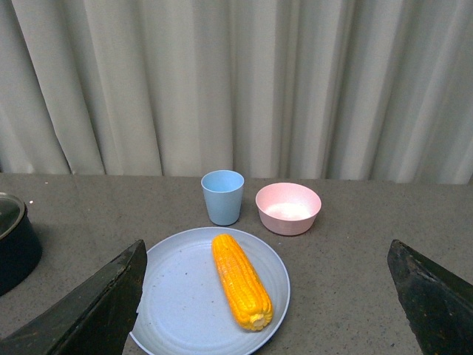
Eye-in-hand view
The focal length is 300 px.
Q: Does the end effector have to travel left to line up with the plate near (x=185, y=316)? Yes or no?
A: Yes
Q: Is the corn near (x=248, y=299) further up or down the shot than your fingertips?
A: Down
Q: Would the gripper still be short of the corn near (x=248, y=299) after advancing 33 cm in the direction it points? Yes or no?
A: No
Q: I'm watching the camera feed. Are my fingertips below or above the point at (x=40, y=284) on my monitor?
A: Above
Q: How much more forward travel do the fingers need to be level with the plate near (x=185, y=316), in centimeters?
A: 16.8 cm
